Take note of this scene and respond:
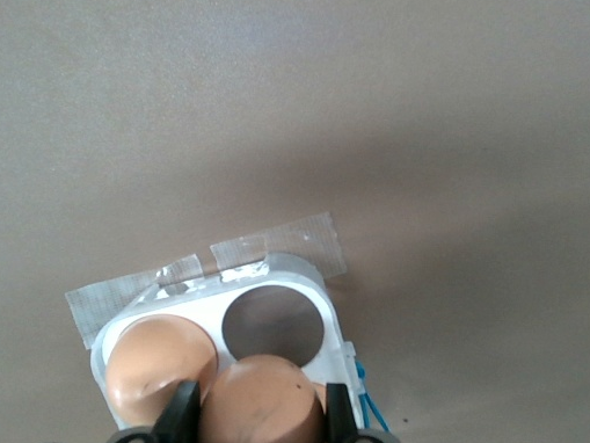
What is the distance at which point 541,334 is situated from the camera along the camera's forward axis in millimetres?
215

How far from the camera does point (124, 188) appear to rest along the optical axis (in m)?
0.20

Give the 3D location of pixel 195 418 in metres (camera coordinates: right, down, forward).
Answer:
(-0.033, 0.066, 0.147)

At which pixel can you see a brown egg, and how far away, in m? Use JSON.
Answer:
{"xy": [262, 425], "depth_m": 0.126}

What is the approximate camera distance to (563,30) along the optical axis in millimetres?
186

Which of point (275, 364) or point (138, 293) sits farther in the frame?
point (138, 293)

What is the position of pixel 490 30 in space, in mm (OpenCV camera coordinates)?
(80, -78, 186)

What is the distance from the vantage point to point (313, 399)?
13.8 centimetres

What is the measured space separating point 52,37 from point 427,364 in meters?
0.22

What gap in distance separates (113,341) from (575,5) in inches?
8.95

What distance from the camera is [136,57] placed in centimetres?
18.6

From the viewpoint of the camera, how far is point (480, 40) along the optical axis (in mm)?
186

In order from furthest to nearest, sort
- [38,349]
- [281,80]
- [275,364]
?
[38,349], [281,80], [275,364]

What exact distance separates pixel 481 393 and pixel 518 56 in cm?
15.9

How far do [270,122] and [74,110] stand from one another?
83 millimetres

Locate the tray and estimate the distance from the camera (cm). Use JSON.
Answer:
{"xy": [303, 276], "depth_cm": 17.9}

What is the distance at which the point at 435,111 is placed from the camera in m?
0.19

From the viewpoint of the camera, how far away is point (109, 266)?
0.20 metres

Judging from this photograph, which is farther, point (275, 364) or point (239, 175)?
point (239, 175)
